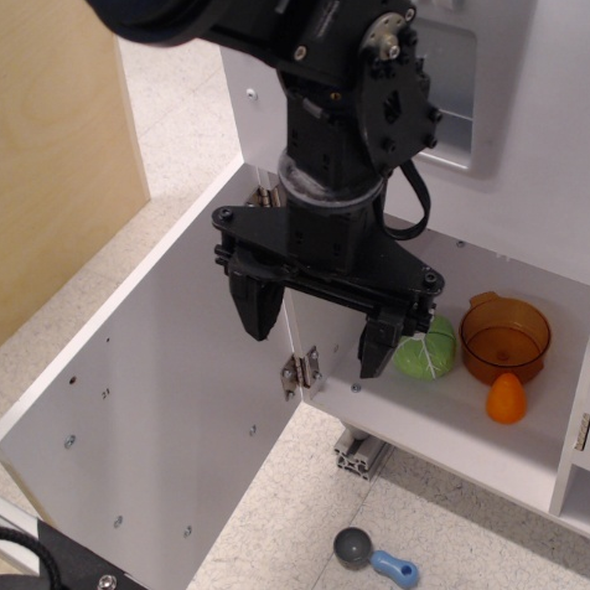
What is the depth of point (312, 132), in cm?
25.9
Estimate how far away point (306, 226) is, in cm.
29.4
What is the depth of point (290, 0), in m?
0.191
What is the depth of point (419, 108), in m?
0.259
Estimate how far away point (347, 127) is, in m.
0.248
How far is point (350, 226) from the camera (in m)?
0.286
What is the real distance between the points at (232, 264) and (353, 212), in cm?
7.6
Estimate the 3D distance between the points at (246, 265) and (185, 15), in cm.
16.9
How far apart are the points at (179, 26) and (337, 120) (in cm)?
8.7
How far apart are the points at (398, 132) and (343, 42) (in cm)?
5.4
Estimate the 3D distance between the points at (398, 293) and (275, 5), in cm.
15.4
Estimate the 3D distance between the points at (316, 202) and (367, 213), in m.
0.038
